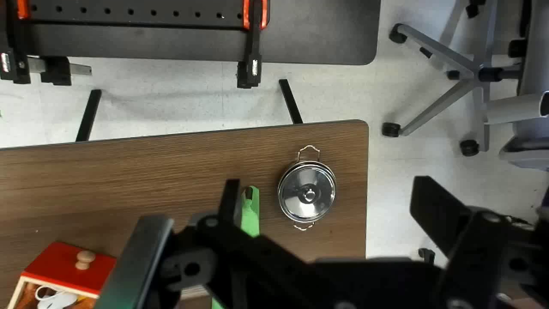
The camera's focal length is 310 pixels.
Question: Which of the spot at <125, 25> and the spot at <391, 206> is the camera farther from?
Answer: The spot at <391, 206>.

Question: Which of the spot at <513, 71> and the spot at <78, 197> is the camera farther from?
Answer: The spot at <513, 71>.

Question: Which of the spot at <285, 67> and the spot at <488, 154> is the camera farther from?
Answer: The spot at <488, 154>.

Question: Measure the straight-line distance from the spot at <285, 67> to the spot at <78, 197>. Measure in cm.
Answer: 85.2 centimetres.

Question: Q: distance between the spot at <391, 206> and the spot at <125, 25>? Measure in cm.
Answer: 127.4 centimetres.

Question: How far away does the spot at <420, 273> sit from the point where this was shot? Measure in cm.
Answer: 9.0 centimetres.

